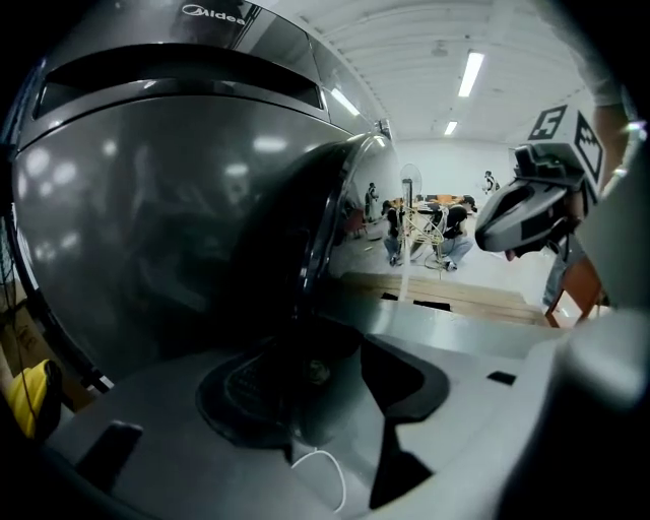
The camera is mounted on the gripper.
How far off is the spot at pixel column 417, row 337 from whoever took this picture? Answer in centimeters. A rough figure will do. Say it as you would aloud.
=> sixty centimetres
Give me the depth of the spot at pixel column 446, row 161. Answer in centimeters. A rough figure will do. Say it as you would aloud.
=> three hundred ninety-six centimetres
Estimate the camera's range to the spot at pixel column 435, row 276. Answer in centimeters. A rough figure will do. Say it as you would aloud.
=> one hundred thirty-nine centimetres
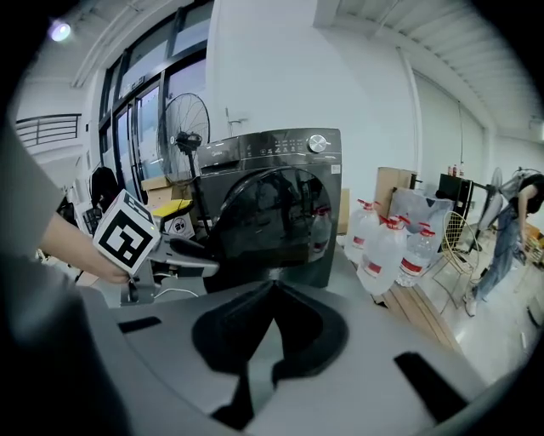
How far off is the spot at pixel column 340, row 240 from whoever took this picture? Answer in centimeters. A rough figure will do. Say it as you would aloud.
=> one hundred twenty-eight centimetres
Give me the depth of the spot at pixel column 211, row 273. Answer in centimeters. A rough figure will do. Say it as you would aloud.
=> nineteen centimetres
Estimate the camera's range to the spot at pixel column 347, row 295. Answer in centimeters. A rough figure will do. Say it as you would aloud.
=> sixty-eight centimetres
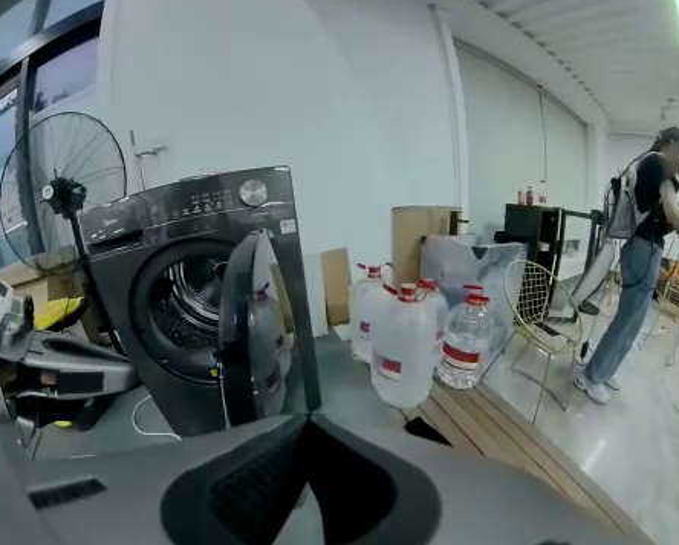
How far off is the spot at pixel column 448, row 107 from whoever took this picture? Answer in centimeters. A rough figure will do. Say it as you would aloud.
=> one hundred fifty-four centimetres
Give me the depth of the spot at pixel column 328, row 187. Answer in centimeters. A rough figure will do. Say it as you would aloud.
=> one hundred thirty-eight centimetres
Estimate the camera's range to the spot at pixel column 263, row 144. Answer in centimeters. A rough figure will do. Say it as you would aloud.
=> one hundred nineteen centimetres
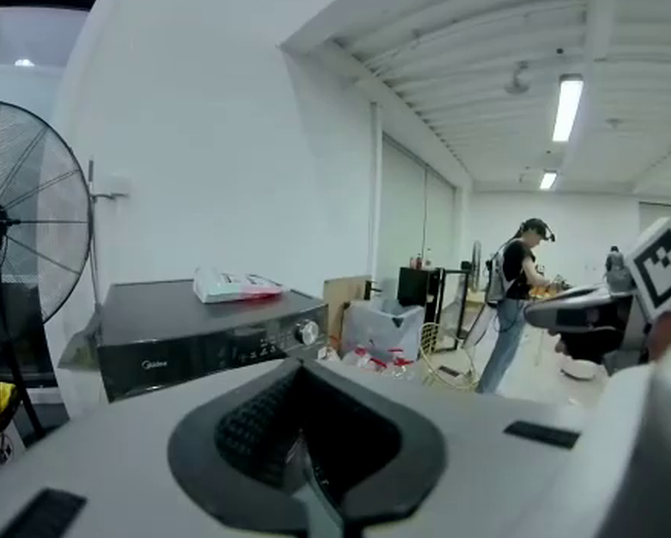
How far off is the spot at pixel column 315, row 197 from whoever took this picture? Answer in centimeters. A rough figure will do. Say it as you would aloud.
=> one hundred sixty-three centimetres
Give me the depth of the spot at pixel column 155, row 55. Answer in centimeters. A rough figure will do. Say it as you would aloud.
=> sixty-five centimetres
Estimate the camera's range to the spot at pixel column 323, row 323. Answer in centimeters. A rough figure will do. Say it as you would aloud.
=> seventy centimetres
